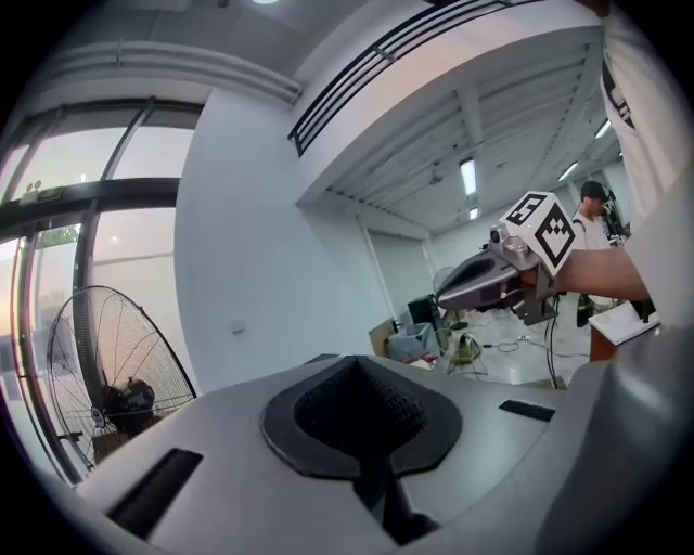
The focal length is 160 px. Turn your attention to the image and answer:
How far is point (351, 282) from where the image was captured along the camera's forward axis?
2.090m

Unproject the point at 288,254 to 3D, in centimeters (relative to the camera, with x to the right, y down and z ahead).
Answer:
(-59.6, -22.6, 151.4)

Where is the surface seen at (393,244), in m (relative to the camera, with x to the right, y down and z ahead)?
(1.023, -0.807, 3.874)

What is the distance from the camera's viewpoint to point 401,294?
134.29 inches

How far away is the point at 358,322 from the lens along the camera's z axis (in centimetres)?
195.6

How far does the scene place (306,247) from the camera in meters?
1.696

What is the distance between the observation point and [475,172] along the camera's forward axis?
5.960ft

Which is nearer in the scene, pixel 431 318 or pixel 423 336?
pixel 423 336

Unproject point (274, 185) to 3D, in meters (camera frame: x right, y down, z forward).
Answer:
(-0.838, -1.014, 1.579)

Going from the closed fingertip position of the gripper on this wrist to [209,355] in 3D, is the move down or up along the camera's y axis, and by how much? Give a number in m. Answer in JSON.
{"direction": "down", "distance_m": 0.454}

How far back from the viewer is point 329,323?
1630 mm

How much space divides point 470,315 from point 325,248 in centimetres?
440.4

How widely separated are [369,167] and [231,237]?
5.890ft

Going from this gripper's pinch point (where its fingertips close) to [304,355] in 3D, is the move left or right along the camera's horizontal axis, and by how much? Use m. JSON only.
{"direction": "left", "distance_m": 0.415}

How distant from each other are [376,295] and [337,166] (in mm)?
1768

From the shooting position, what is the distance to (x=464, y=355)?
210.2 centimetres

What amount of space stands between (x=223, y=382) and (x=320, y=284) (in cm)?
119.7

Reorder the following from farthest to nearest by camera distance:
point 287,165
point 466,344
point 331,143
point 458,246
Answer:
point 458,246 > point 466,344 > point 287,165 > point 331,143

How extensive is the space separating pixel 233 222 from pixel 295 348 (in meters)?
1.190

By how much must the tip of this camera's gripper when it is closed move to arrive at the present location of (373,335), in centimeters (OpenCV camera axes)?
(29.2, 71.8, 199.0)

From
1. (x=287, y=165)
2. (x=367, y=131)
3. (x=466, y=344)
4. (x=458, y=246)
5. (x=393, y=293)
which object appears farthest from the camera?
(x=458, y=246)

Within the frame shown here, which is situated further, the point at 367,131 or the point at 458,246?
the point at 458,246

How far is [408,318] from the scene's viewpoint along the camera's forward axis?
3.322 m

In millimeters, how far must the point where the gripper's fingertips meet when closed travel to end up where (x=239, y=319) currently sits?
1260

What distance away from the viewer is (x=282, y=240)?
1499 millimetres

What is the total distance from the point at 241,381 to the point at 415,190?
11.803 ft

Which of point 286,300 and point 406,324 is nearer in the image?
point 286,300
